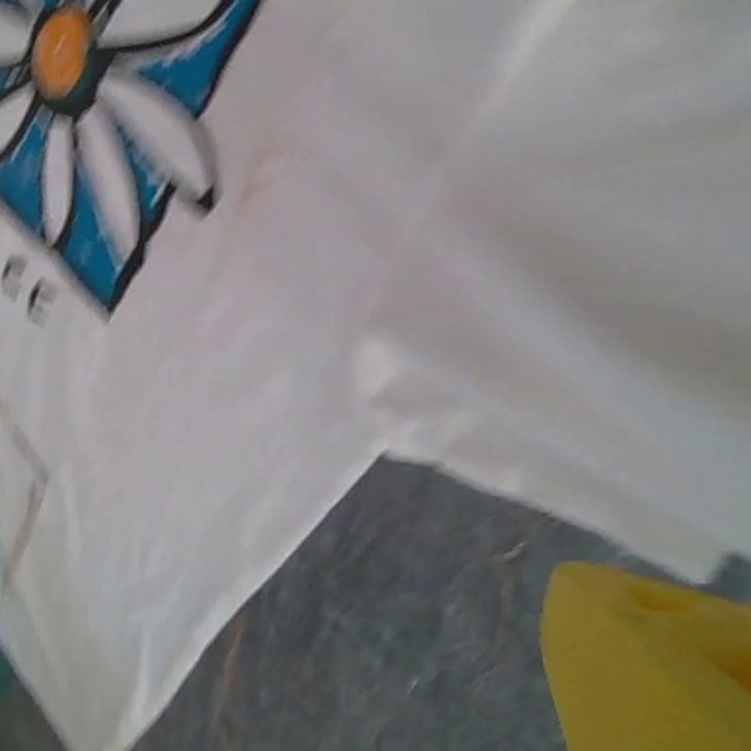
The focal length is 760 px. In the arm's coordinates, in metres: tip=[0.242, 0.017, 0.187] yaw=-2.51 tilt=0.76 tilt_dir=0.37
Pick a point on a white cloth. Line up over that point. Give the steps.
White cloth: at (106, 259)
Going straight down, the gripper lands at: (677, 314)
Error right in the image ≈ -0.261 m
Error up in the image ≈ -0.018 m (as if seen from straight overhead; perspective puts the point's pixel above the landing spot)
Image right, in the arm's axes = (cos(yaw), sin(yaw)) = (cos(-2.51), sin(-2.51)) = (-0.807, -0.590)
Image up, in the arm's axes = (-sin(yaw), cos(yaw)) = (0.590, -0.807)
Move = error right × image right + error up × image up = -0.261 × (-0.807, -0.590) + (-0.018) × (0.590, -0.807) = (0.200, 0.169) m
Goal = tip + move = (0.242, 0.017) + (0.200, 0.169) = (0.442, 0.186) m
Length of the move = √(0.200² + 0.169²) = 0.262 m
Lined up before moving (within 0.02 m)? 0.262 ≥ 0.02, so no
